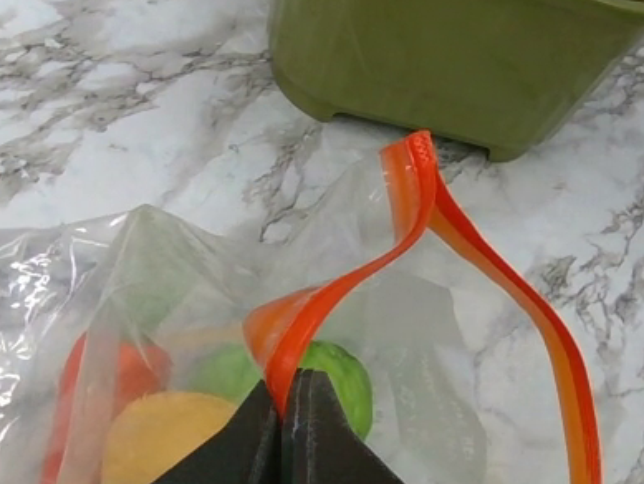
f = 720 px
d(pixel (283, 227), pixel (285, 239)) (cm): 1.0
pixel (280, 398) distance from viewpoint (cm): 12.5
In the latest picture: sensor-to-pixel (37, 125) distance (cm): 47.8
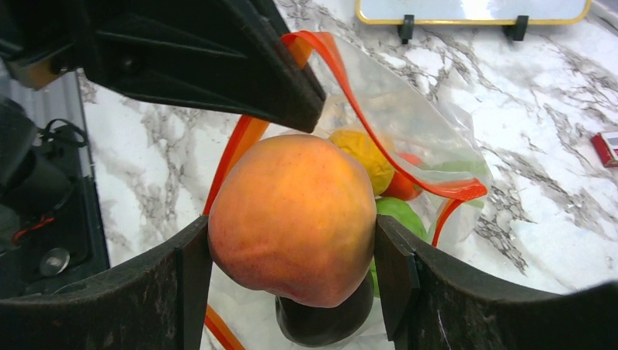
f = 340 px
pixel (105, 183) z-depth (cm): 40.4
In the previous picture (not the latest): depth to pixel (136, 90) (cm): 51.7
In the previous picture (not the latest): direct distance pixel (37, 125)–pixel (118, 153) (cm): 5.5
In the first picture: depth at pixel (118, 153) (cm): 48.2
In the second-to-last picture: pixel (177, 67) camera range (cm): 54.0
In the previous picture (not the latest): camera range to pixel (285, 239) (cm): 47.7
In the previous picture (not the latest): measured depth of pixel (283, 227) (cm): 48.4
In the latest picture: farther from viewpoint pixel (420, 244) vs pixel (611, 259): pixel (611, 259)
